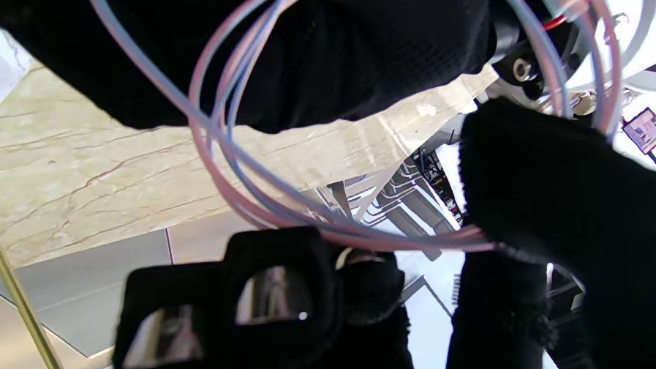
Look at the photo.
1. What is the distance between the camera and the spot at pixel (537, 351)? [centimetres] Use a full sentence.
The range from the camera to the spot at pixel (537, 351) is 10.0 cm.
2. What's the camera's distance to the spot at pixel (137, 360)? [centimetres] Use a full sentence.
The camera sees the spot at pixel (137, 360) at a depth of 6.9 cm.
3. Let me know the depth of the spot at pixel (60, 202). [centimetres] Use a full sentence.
The distance between the lens and the spot at pixel (60, 202) is 39.1 cm.
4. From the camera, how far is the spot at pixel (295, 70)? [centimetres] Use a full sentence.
The spot at pixel (295, 70) has a depth from the camera of 12.2 cm.
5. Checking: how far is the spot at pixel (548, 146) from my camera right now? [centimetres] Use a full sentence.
The range from the camera to the spot at pixel (548, 146) is 7.1 cm.
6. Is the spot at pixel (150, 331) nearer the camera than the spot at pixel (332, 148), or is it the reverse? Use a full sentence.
Of the spot at pixel (150, 331) and the spot at pixel (332, 148), nearest the camera position is the spot at pixel (150, 331).
